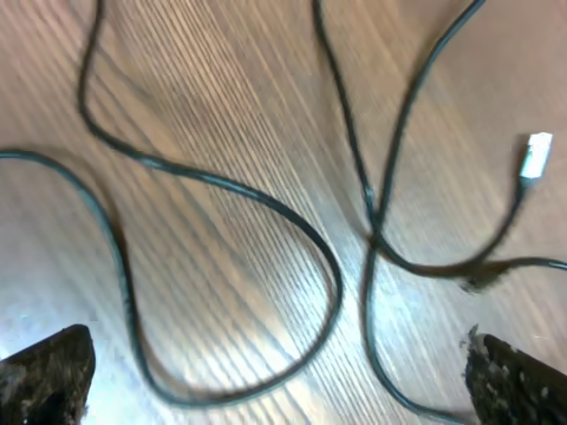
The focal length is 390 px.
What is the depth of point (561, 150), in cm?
25.3
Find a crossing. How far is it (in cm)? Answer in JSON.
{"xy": [371, 236], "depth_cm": 22.7}
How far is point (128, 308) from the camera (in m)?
0.203
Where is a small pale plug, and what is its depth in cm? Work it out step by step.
Pixel: (536, 154)
Endpoints: (528, 187), (542, 133)
Apparent size = √((542 − 528)² + (187 − 133)²) = 56 px
Real size ≈ 3.5 cm
Depth = focal length × real size / apparent size = 390 × 3.5 / 56 = 24.4 cm
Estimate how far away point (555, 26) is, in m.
0.257
